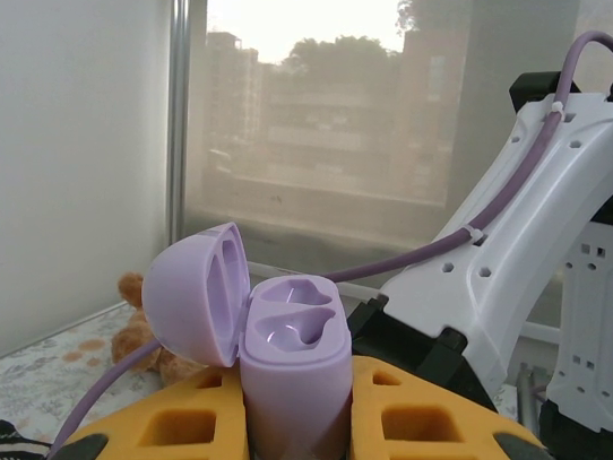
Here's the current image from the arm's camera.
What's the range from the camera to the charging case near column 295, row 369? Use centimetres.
approximately 7.2 centimetres
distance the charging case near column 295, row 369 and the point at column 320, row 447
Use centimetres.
approximately 1.6 centimetres
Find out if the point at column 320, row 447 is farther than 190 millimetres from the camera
no
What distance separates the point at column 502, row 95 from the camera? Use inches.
approximately 29.8 inches
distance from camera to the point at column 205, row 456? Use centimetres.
approximately 6.1 centimetres
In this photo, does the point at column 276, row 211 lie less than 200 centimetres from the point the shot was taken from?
yes
